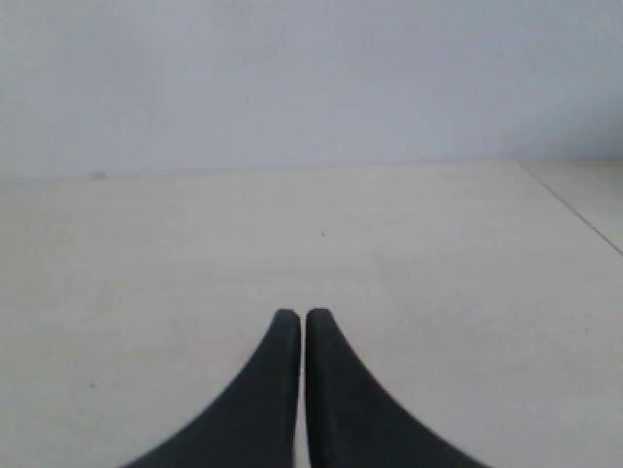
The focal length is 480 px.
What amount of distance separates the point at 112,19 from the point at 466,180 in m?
0.425

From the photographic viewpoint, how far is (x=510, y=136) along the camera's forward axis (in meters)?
0.603

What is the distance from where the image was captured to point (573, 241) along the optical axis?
0.452 metres

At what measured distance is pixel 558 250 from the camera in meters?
0.439

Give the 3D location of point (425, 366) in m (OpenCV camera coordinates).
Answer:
(0.078, 0.102, 0.324)

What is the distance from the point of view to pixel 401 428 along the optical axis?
6.9 centimetres

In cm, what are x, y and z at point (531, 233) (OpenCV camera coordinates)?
(21.4, 1.9, 46.7)

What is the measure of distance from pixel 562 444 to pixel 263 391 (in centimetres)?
25.8

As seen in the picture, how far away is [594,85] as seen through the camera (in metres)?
0.571

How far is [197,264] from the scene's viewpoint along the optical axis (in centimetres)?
43.0

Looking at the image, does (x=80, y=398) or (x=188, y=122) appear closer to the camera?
(x=80, y=398)

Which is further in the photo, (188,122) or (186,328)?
(188,122)

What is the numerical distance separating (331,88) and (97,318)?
1.112ft

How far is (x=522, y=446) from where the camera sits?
27.2 centimetres

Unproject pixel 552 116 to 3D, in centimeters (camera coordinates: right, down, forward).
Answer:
(29.5, -11.9, 59.0)

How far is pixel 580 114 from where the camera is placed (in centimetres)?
59.1

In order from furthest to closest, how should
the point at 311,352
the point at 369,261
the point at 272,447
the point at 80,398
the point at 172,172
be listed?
the point at 172,172, the point at 369,261, the point at 80,398, the point at 311,352, the point at 272,447

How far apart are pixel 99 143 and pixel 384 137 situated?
333 millimetres

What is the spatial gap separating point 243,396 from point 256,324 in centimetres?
29.1

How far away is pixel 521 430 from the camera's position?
11.05 inches

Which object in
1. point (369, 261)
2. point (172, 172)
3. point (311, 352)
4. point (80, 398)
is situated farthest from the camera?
point (172, 172)

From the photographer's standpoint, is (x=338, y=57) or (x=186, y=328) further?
(x=338, y=57)

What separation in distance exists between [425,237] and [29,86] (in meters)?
0.442
